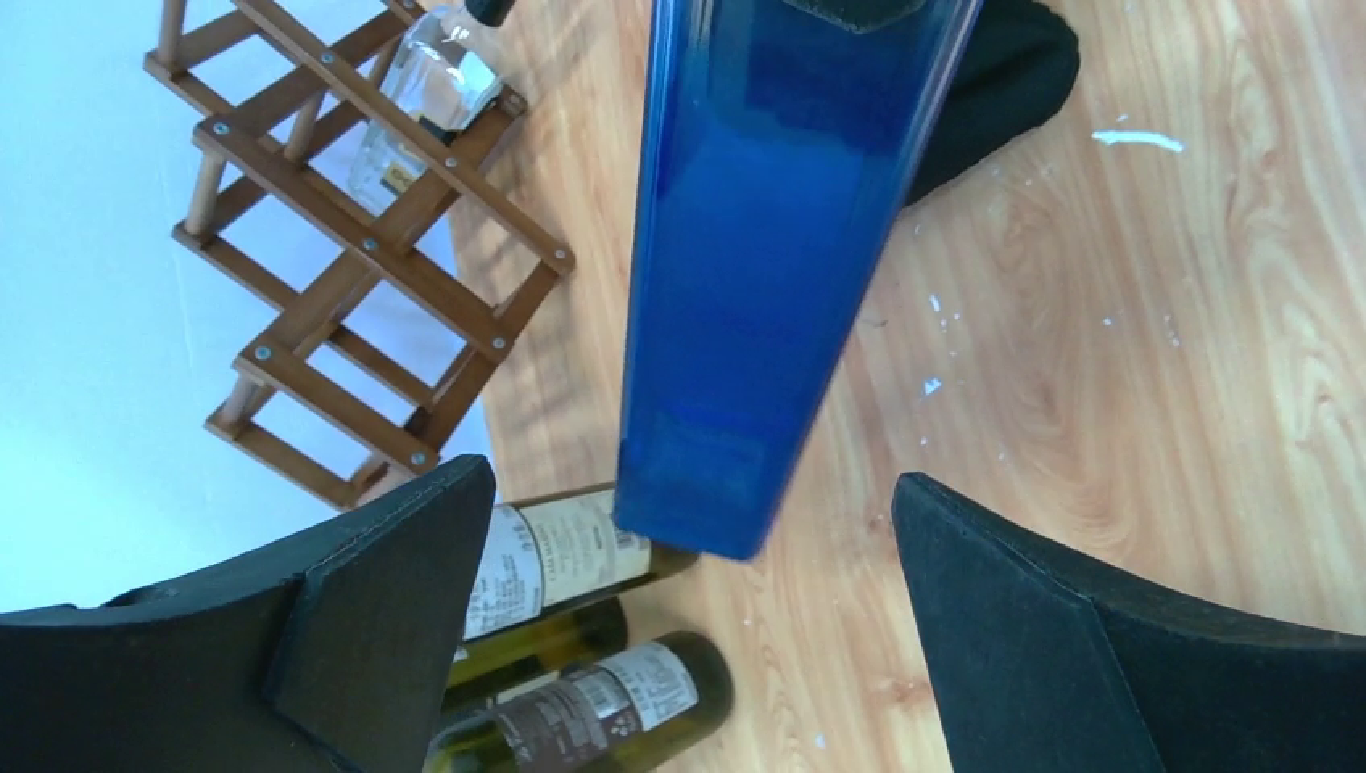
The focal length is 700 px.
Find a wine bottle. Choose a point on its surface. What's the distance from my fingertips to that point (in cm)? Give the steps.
Where the fingertips would meet: pixel (691, 480), depth ≈ 14.9 cm
Wine bottle: pixel (561, 559), depth ≈ 39.9 cm
Forward = object depth - fingertip depth = 39.9 - 14.9 = 25.0 cm
Right of the fingertips ≈ -7.6 cm
Down from the fingertips ≈ 7.7 cm
Straight-line distance = √(forward² + right² + down²) = √(25.0² + (-7.6)² + 7.7²) = 27.2 cm
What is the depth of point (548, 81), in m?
0.569
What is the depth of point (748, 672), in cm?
46.4
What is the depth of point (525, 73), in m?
0.592
